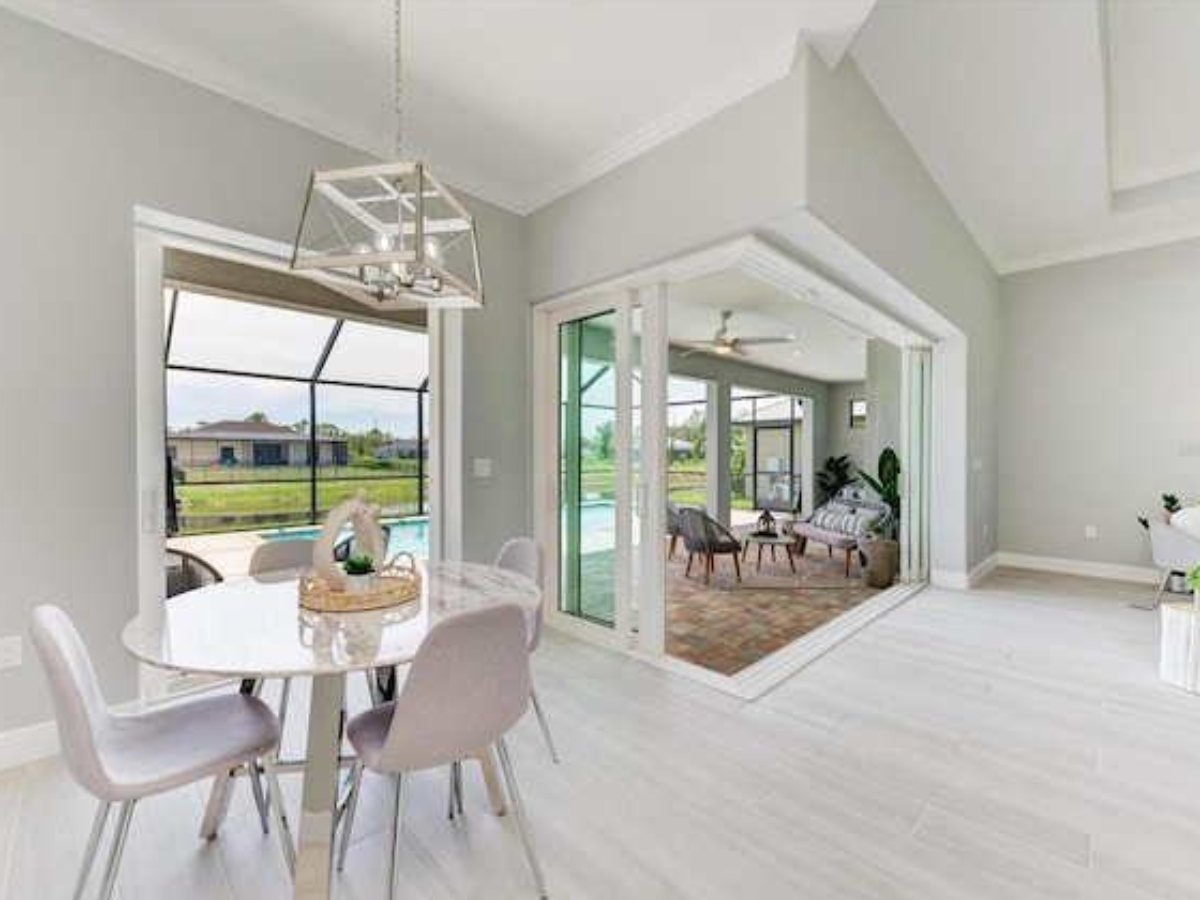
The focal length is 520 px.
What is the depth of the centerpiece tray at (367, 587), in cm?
162.5
